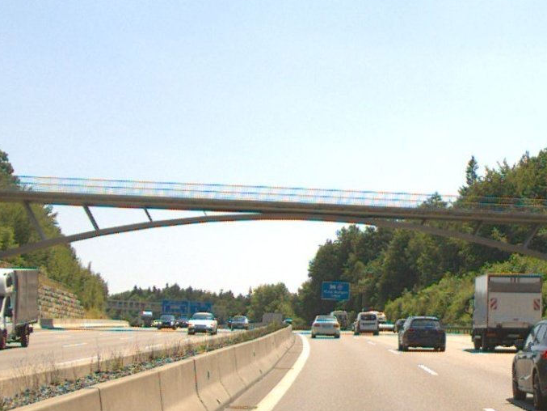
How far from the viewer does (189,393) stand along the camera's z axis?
17.4m

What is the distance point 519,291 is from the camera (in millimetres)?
53692

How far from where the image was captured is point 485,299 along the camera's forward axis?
182 feet

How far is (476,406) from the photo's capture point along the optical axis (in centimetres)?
2138
